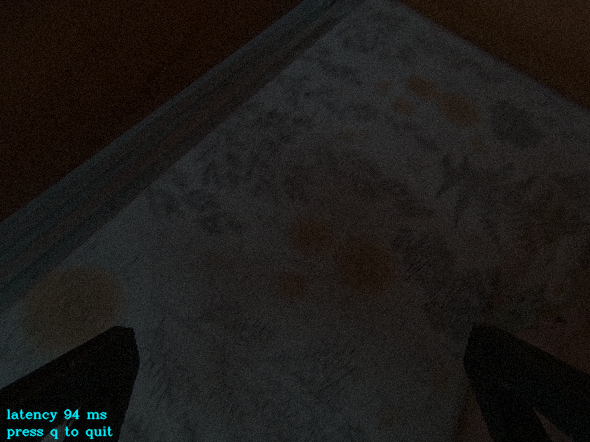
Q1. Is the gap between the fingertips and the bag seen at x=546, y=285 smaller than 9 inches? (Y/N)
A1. Y

